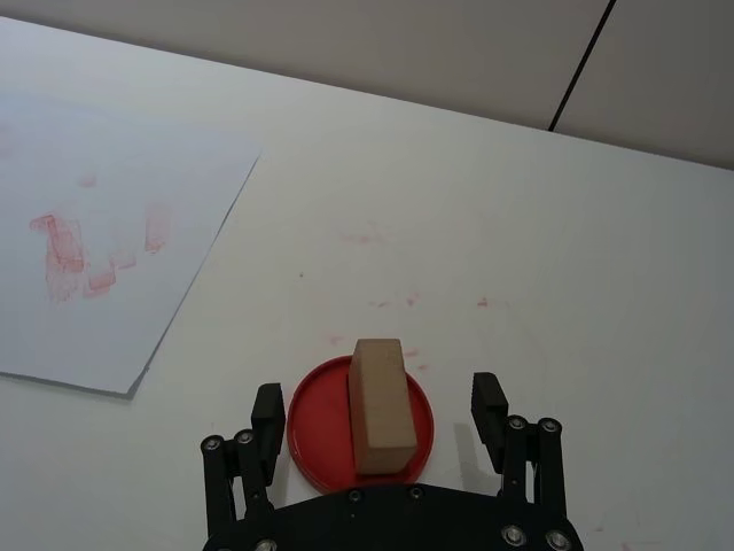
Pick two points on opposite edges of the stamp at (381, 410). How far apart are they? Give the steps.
Actual size ≈ 5.7 cm
Edges: (374, 338), (388, 473)
Apparent size = √((388 - 374)² + (473 - 338)²) = 136 px
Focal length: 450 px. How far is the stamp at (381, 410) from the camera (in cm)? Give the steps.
Distance from the camera = focal length · actual size / apparent size = 450 · 5.7 / 136 = 18.9 cm
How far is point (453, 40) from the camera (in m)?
0.390
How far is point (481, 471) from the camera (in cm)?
21.6
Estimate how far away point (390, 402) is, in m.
0.185
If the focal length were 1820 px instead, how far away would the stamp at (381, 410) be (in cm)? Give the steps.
Distance from the camera = focal length · actual size / apparent size = 1820 · 5.7 / 136 = 76.3 cm
